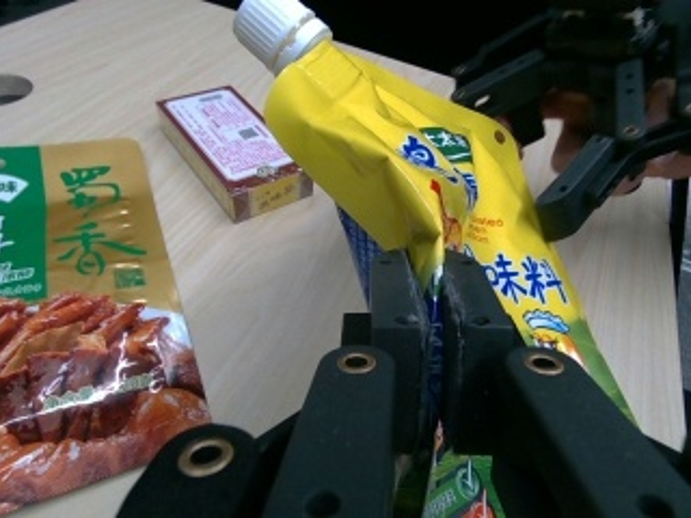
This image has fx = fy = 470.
(1) Could you estimate how far pixel (96,96) is from the camera, in cm?
Solution: 38.4 centimeters
(2) How far from the camera would you say pixel (150,421) is, in cm?
Solution: 21.0 centimeters
(3) Tell which is farther away: pixel (372,406) or pixel (236,72).
Solution: pixel (236,72)
(4) If I'm looking through this camera, how far away is pixel (50,393), in cm?
Solution: 20.9 centimeters
(5) Camera-to-pixel (676,240) range, in cm?
Solution: 34.8 centimeters
(6) Could you work out the distance between pixel (303,44) and pixel (236,72), in cm?
Solution: 32.4 centimeters
(7) From where this photo was taken, how far away is pixel (303,44), in cm?
Solution: 13.8 centimeters
